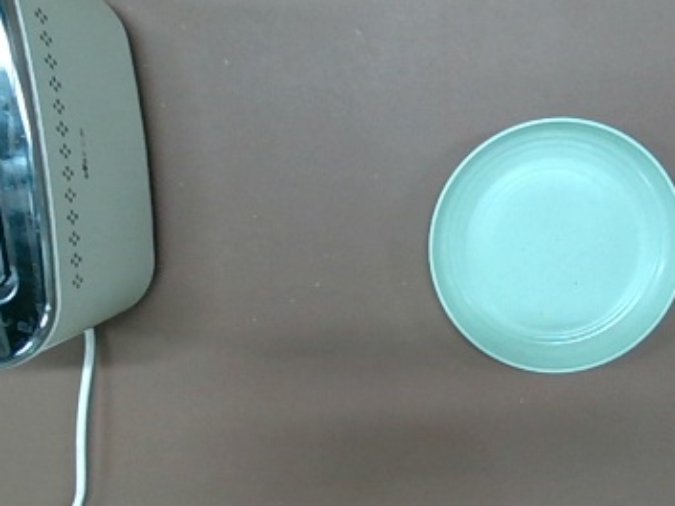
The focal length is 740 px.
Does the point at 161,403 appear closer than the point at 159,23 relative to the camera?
No

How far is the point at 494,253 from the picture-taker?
580mm

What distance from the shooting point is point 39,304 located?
447 mm

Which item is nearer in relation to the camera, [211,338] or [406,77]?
[406,77]

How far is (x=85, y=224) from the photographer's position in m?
0.484

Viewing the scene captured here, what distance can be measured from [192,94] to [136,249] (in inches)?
5.15

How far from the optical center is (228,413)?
632mm

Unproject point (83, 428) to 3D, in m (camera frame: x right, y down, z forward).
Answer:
(-0.210, 0.147, 0.641)

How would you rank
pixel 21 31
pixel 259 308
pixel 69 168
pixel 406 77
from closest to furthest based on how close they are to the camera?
pixel 21 31, pixel 69 168, pixel 406 77, pixel 259 308

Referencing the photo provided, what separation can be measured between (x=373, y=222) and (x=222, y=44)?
0.182m

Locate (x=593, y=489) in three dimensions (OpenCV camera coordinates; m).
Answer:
(0.216, 0.200, 0.602)

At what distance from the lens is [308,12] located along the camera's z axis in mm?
581

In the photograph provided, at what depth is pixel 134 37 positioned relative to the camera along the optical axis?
0.600 metres

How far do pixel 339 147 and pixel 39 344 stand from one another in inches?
10.32

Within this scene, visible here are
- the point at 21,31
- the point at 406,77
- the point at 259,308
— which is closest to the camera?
the point at 21,31

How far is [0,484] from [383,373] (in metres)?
0.343

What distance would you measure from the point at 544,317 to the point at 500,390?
72mm

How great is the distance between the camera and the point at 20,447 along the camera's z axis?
0.657m

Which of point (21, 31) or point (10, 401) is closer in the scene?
point (21, 31)

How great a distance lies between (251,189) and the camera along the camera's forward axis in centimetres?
60.5

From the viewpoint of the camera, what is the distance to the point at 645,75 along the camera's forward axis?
55.5 cm

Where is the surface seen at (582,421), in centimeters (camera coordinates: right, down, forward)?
(20.4, 14.0, 59.6)

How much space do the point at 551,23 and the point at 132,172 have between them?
33.7cm
